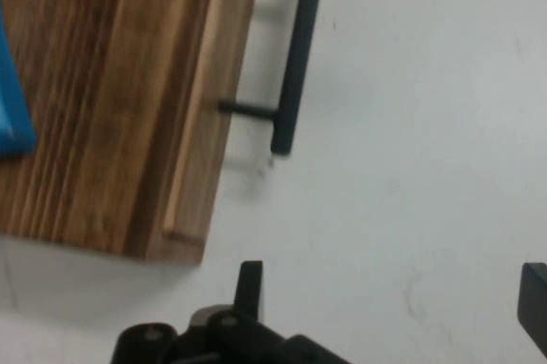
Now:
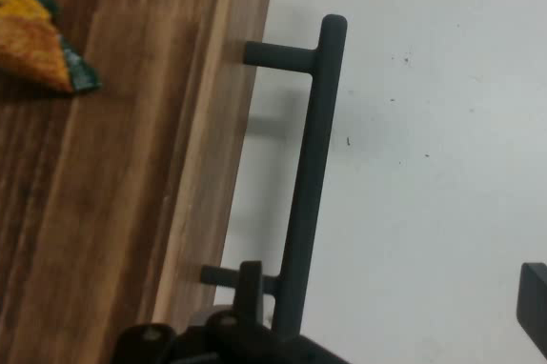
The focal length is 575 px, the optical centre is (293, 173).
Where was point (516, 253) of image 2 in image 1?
[460, 111]
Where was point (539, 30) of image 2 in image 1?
out of view
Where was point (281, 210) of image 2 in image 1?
[278, 76]
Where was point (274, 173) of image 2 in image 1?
[273, 48]
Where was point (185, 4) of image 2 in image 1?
out of view
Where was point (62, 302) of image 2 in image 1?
[124, 86]
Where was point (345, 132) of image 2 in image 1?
[330, 17]
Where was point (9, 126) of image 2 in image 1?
out of view
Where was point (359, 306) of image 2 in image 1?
[337, 149]
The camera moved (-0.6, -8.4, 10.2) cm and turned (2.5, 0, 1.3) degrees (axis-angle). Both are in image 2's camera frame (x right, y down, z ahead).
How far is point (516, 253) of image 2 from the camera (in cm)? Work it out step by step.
In image 1: (460, 111)
Lens distortion: small
Without the rotation = (460, 111) rotated by (-2.5, 0, -1.3) degrees = (458, 133)
Parallax in y = 133 - 253 = -120 px
Pixels from centre = 133 - 173 = -40 px
Depth = (focal length × move down - pixels from centre × move ahead) / parallax = (575 × (-8.4) - (-40) × 10.2) / (-120) = (-4830 - (-408)) / (-120) = -4422 / (-120) = 36.9 cm
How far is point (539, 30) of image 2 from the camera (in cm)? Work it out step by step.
In image 1: out of view, so can't triangulate
Depth by eye ≈ 40.2 cm
